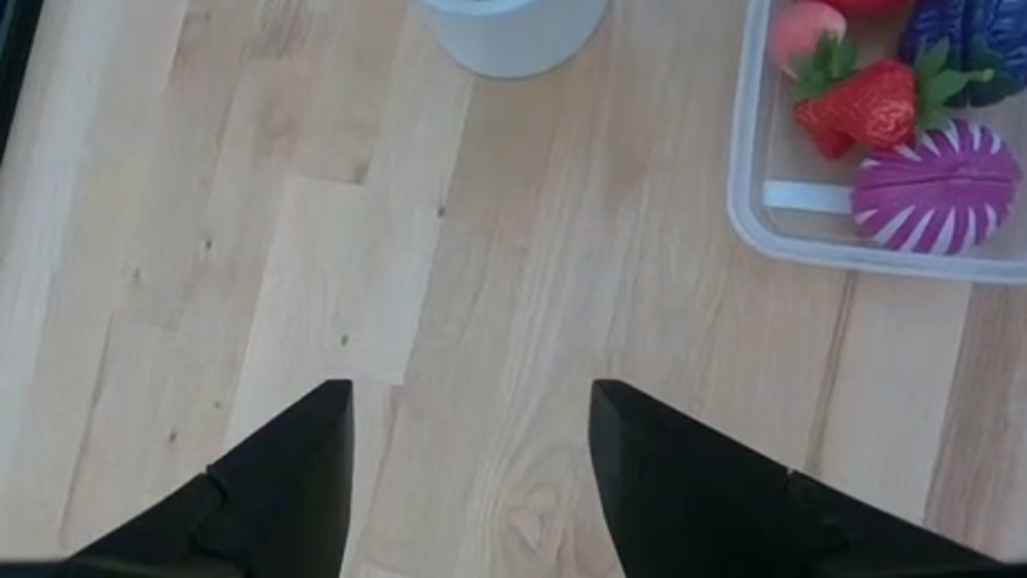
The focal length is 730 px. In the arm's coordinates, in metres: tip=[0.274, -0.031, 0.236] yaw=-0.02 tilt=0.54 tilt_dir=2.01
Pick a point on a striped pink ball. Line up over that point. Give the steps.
Striped pink ball: at (934, 195)
Going straight down, the gripper lands at: (571, 396)
Gap right in the image: about 0.141 m
Gap up in the image: about 0.077 m
Image right, in the arm's axes = (cos(yaw), sin(yaw)) = (cos(-0.02), sin(-0.02)) = (1.000, -0.020)
Image up, in the arm's axes = (-sin(yaw), cos(yaw)) = (0.020, 1.000)
Move = gap right * image right + gap up * image up = 0.141 * (1.000, -0.020) + 0.077 * (0.020, 1.000) = (0.143, 0.074) m
Goal = tip + move = (0.274, -0.031) + (0.143, 0.074) = (0.417, 0.043) m
Length of the move = sqrt(0.143^2 + 0.074^2) = 0.161 m
Lined up before moving (within 0.02 m)? 0.161 >= 0.02, so no
